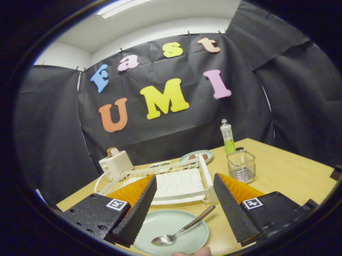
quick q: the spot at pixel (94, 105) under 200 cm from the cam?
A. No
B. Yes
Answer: B
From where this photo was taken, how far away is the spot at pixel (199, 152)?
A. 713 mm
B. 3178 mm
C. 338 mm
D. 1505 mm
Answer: A
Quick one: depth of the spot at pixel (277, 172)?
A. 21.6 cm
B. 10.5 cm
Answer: A
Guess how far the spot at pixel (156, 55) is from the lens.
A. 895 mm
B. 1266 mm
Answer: A
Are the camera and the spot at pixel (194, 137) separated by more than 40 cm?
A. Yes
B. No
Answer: A
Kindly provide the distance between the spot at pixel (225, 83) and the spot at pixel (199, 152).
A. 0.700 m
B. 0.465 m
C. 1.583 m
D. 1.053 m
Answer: A
